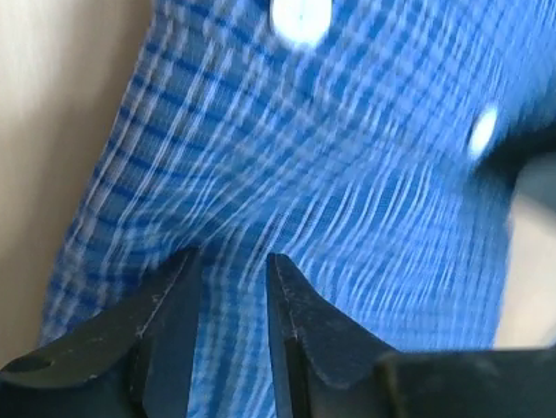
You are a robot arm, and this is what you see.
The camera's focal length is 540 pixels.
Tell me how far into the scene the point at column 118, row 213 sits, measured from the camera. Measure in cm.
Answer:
12.4 cm
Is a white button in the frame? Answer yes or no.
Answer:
Yes
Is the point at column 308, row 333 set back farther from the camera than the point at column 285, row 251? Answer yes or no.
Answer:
No
